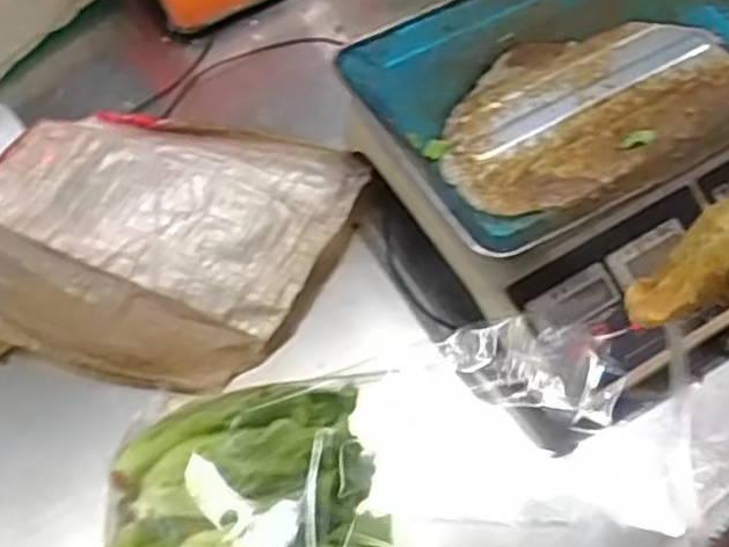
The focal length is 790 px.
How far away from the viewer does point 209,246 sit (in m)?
0.61

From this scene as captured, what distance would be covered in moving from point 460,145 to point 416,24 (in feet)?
0.43

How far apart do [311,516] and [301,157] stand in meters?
0.33

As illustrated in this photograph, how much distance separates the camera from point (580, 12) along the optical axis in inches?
25.41

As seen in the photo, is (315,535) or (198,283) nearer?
(315,535)

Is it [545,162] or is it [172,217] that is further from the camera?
[172,217]

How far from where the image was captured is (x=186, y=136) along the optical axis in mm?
683

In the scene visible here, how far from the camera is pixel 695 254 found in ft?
1.10

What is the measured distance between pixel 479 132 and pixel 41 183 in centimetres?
34.7

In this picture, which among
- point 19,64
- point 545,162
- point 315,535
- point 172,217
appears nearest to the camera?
point 315,535

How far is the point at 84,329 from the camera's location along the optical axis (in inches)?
23.80

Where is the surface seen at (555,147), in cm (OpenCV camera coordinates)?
(14.0, -9.2, 56.3)

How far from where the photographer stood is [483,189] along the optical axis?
55.1cm

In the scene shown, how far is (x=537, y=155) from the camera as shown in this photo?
56.2 cm

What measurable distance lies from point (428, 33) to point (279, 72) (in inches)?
7.32

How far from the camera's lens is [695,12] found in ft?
2.05

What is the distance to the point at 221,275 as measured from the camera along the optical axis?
609 mm

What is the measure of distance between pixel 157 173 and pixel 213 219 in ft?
0.20

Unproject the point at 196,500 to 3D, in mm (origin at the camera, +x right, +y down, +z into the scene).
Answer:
(-93, 126, 451)

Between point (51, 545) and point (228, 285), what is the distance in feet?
0.70

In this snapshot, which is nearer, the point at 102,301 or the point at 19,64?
the point at 102,301

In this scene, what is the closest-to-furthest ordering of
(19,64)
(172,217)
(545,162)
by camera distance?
1. (545,162)
2. (172,217)
3. (19,64)

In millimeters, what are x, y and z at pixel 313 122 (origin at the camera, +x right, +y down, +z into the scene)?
(-46, -139, 721)
